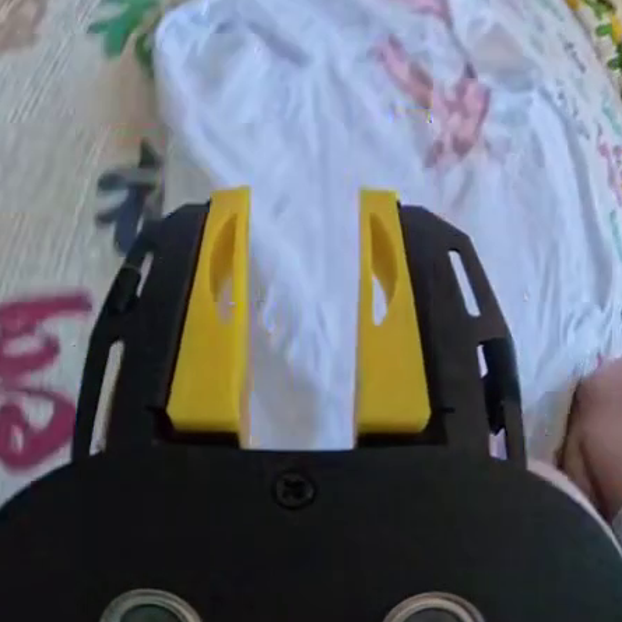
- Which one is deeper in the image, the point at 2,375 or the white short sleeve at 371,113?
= white short sleeve at 371,113
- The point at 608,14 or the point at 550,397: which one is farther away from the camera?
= point at 608,14
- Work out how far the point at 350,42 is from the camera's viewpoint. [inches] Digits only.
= 11.5
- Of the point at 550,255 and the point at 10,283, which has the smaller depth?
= point at 10,283
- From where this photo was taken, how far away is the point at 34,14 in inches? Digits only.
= 6.9
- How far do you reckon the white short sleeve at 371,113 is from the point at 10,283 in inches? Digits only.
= 11.3
